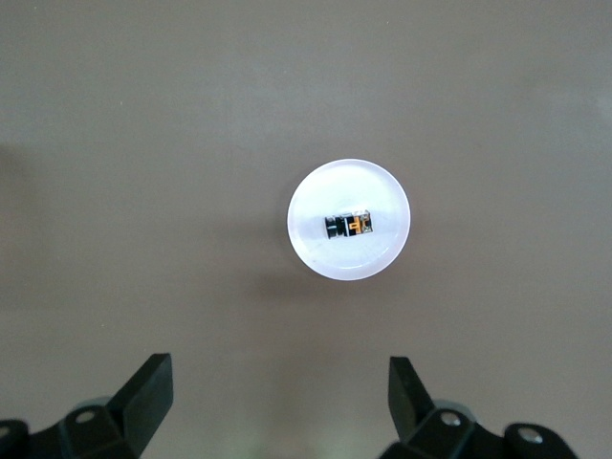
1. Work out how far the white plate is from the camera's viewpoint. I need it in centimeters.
Approx. 56.3 cm
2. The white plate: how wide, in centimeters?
Approx. 18.6 cm
